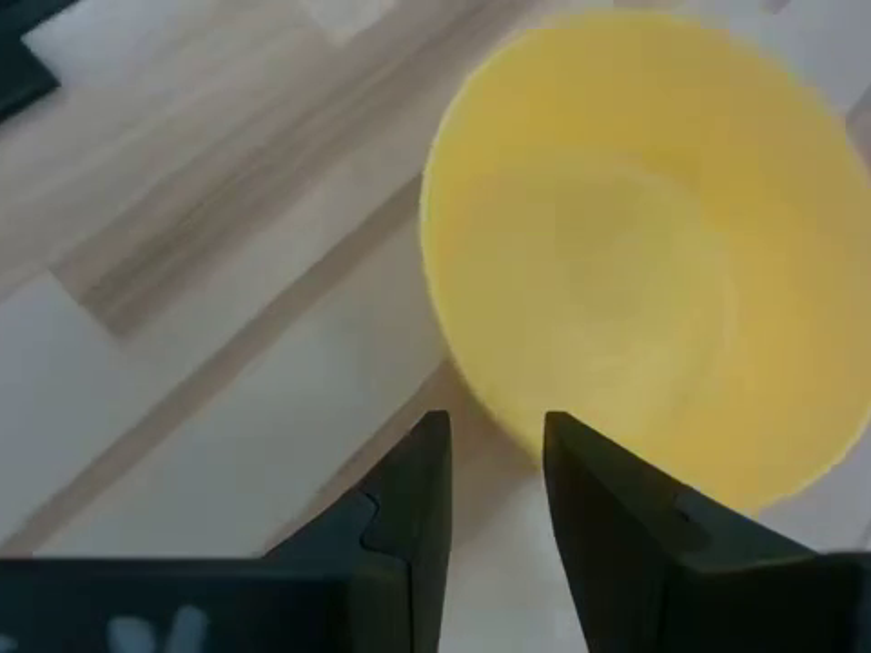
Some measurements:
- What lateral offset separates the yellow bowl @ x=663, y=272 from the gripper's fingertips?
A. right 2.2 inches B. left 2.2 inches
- A
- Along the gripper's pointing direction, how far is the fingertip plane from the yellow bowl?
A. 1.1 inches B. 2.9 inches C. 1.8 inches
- B
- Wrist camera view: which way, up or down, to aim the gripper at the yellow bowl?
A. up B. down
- A
